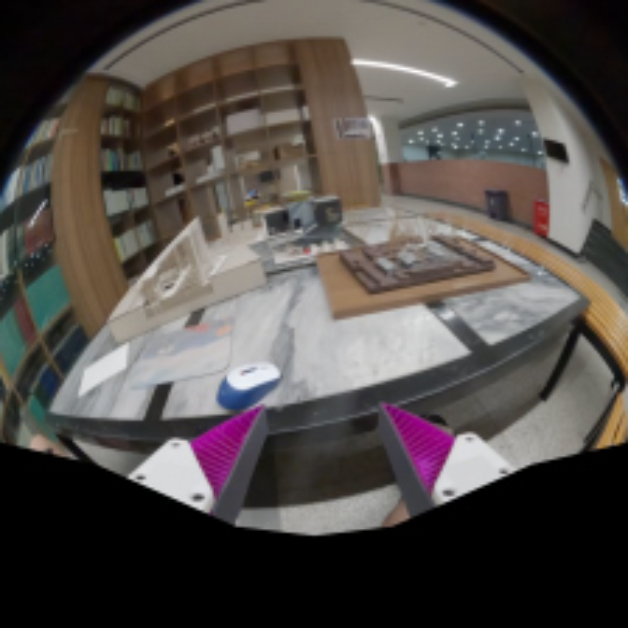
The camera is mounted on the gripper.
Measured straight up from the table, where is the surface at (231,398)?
Its height is 0.022 meters.
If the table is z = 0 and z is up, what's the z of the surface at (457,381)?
It's 0.000 meters up.
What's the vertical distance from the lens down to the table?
It's 0.279 meters up.
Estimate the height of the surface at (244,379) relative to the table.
It's 0.033 meters up.
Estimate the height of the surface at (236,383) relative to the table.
Its height is 0.032 meters.
